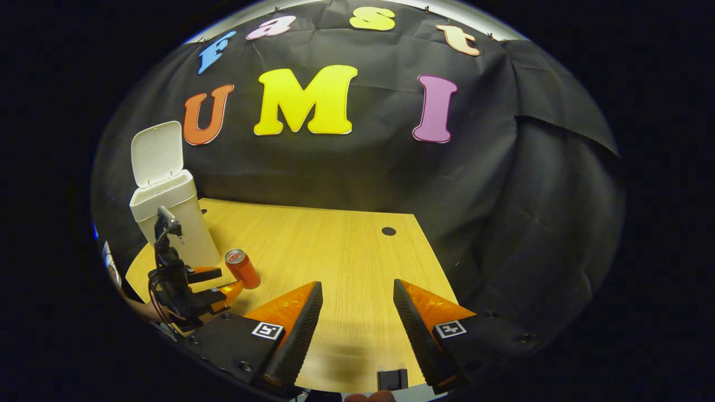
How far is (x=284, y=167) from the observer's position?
0.610 meters

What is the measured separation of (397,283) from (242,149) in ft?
2.314

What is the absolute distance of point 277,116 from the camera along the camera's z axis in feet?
1.628

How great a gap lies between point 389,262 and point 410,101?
601 millimetres

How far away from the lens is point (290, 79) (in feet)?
1.420

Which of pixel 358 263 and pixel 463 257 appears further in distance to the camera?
pixel 463 257

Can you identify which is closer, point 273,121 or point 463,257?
point 273,121

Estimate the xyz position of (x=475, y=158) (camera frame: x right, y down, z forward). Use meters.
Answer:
(0.482, -0.221, 0.592)

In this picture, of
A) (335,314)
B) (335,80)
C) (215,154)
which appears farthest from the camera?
(215,154)

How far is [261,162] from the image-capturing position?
1.929ft

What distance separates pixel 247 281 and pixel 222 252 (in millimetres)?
235

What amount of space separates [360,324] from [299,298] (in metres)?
0.302

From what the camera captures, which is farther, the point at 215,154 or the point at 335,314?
the point at 215,154

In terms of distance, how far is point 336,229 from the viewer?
64.3cm

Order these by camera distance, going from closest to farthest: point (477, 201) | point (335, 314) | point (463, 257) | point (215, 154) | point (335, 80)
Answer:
point (335, 314) → point (335, 80) → point (215, 154) → point (477, 201) → point (463, 257)

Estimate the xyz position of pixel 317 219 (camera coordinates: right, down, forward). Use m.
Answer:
(-0.158, 0.057, 0.686)

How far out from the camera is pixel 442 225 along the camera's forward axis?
30.52 inches

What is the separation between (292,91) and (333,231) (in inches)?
23.08

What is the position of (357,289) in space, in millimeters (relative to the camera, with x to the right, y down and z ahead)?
(0, 242, 413)

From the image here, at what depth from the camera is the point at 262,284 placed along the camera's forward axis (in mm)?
387

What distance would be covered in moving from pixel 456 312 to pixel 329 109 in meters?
0.624

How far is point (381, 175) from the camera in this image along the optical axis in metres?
0.653

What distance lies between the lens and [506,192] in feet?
1.894
